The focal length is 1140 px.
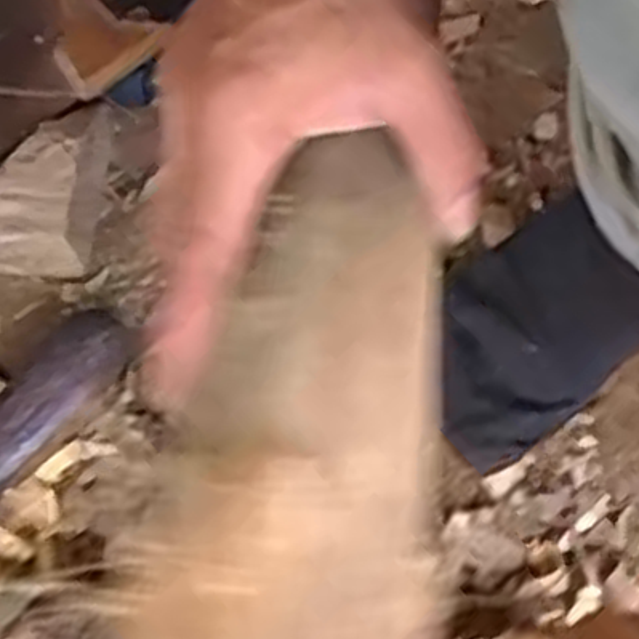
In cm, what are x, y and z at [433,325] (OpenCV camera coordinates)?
(3.4, 0.2, 34.3)

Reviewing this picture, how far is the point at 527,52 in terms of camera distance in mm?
702

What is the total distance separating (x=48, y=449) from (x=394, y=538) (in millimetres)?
356

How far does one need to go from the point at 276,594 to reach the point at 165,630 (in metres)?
0.03

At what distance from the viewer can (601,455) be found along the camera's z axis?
604mm

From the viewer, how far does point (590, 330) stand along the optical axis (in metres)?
0.57

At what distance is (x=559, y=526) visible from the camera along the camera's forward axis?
0.59 meters

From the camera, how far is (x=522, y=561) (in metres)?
0.58

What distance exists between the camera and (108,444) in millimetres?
627

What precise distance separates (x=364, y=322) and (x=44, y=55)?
42.1cm

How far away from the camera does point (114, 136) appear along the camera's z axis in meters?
0.69

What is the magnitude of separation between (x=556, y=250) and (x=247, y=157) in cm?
28.9

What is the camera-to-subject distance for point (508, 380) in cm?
57.7

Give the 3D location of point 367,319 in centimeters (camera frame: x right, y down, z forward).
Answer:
(1.4, 0.0, 32.2)

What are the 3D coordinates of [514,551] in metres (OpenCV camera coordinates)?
(0.098, 0.115, 0.580)

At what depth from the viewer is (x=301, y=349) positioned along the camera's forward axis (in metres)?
0.31
